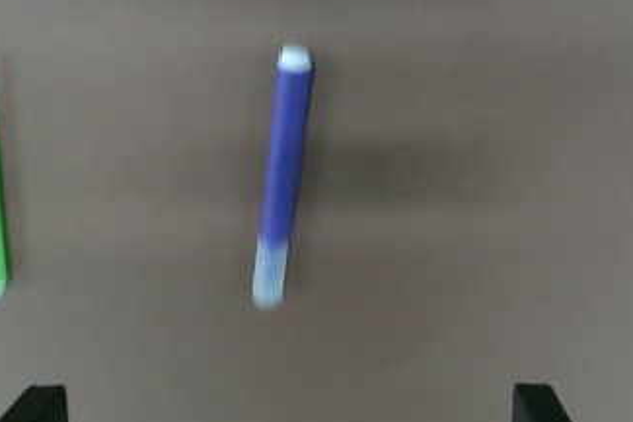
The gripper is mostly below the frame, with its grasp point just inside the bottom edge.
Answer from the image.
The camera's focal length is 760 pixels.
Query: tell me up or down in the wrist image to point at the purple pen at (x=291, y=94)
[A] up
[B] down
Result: [A]
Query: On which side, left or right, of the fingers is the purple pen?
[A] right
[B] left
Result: [B]
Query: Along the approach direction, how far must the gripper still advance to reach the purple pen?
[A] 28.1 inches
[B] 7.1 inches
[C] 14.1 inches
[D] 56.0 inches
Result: [B]
